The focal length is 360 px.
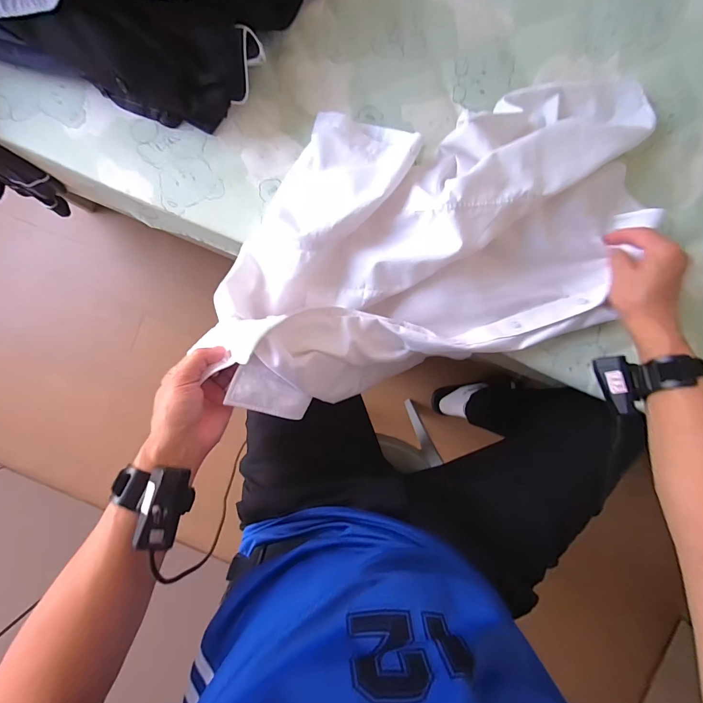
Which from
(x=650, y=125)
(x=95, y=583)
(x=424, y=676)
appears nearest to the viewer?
(x=424, y=676)

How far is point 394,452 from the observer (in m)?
0.606

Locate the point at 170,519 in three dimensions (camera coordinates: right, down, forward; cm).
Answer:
(-16.2, 15.0, 31.6)

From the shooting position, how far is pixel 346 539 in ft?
1.309

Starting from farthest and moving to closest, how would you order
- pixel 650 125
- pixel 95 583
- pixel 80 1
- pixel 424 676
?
pixel 650 125 > pixel 80 1 > pixel 95 583 > pixel 424 676

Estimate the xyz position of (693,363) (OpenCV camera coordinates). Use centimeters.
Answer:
(36.4, 1.3, 39.3)

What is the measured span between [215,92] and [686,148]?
653 millimetres

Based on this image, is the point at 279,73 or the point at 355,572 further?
the point at 279,73

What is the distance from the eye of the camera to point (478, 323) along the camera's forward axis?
0.502 m

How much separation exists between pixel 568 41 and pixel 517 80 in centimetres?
8.8

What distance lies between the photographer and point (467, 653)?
0.870 ft

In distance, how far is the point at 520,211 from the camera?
449 millimetres

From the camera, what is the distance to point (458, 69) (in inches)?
20.13

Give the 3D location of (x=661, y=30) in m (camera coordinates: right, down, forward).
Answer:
(0.435, -0.452, 0.516)

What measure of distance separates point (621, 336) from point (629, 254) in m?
0.110

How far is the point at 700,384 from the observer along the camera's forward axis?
0.385 m

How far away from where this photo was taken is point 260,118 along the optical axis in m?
0.509

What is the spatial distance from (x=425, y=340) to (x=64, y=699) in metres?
0.474

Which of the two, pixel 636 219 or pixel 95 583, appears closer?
pixel 95 583

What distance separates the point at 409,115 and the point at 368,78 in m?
0.078

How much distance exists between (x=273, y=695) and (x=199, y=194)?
1.811 feet

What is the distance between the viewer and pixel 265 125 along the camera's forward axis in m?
0.509
